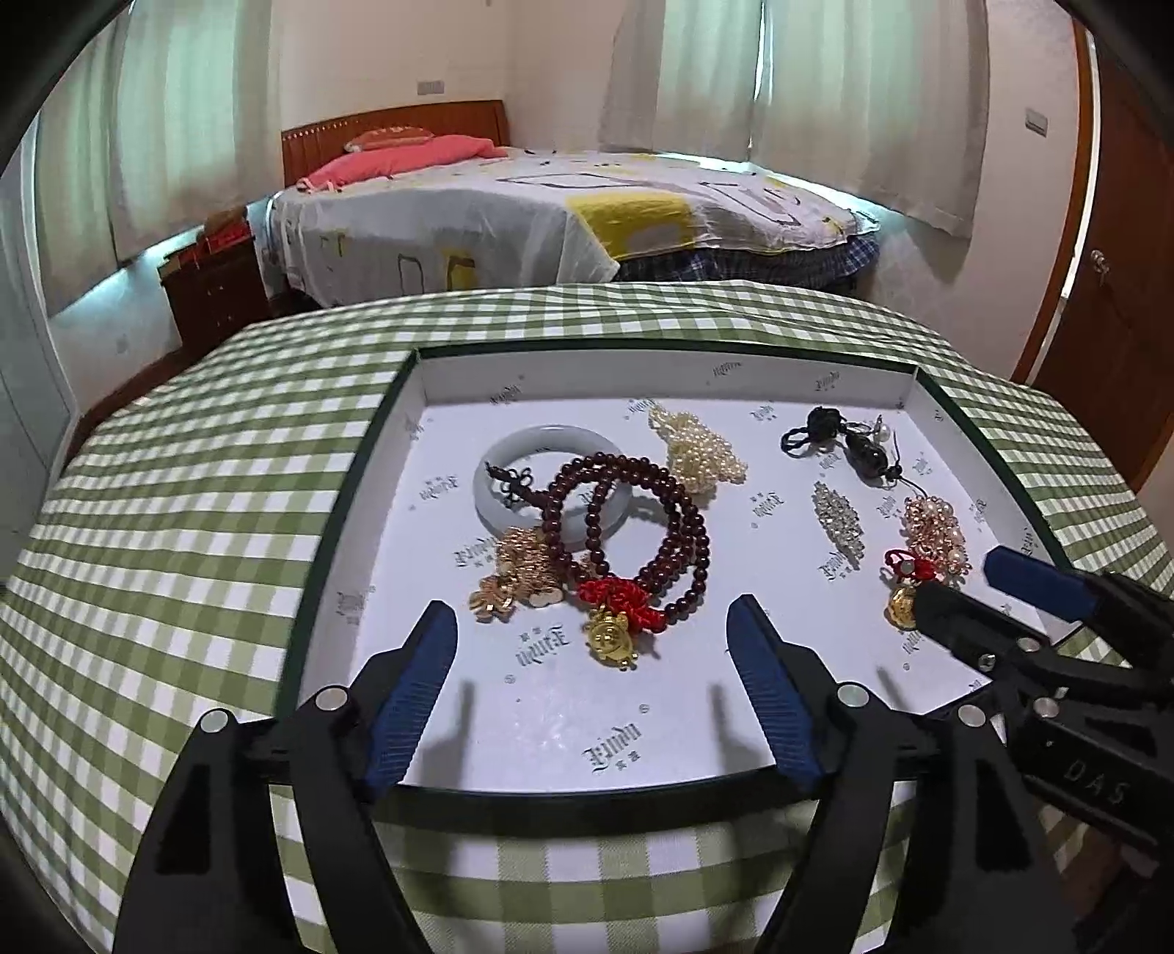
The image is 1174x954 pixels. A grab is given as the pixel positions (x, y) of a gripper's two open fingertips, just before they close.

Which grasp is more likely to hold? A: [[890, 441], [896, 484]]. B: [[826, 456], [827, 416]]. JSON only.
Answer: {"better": "B", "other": "slips"}

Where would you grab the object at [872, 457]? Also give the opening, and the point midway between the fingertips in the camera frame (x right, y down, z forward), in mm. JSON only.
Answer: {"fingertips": [[803, 415], [900, 484]], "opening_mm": 70, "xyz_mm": [143, -24, 220]}

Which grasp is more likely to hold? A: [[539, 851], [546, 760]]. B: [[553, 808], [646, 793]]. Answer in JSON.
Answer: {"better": "A", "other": "too_narrow"}

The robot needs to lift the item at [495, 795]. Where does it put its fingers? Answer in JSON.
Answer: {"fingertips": [[597, 759], [603, 844]]}

